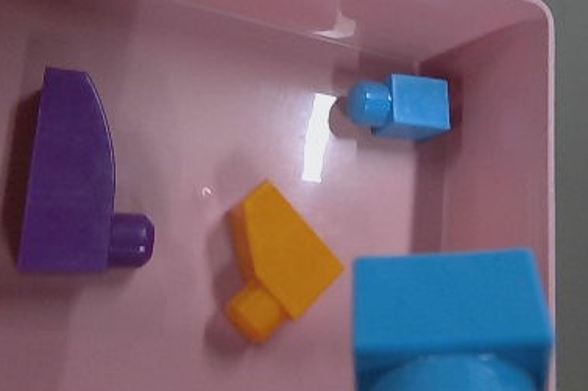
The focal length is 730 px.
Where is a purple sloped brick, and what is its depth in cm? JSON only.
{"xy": [67, 176], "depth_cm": 34.1}
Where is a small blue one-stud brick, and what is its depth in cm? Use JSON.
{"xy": [400, 106], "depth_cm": 42.9}
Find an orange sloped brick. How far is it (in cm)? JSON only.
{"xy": [283, 253], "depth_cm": 37.5}
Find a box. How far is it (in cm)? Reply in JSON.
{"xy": [485, 33], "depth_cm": 43.9}
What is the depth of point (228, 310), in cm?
37.0
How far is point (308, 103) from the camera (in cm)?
43.9
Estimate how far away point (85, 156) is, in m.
0.35
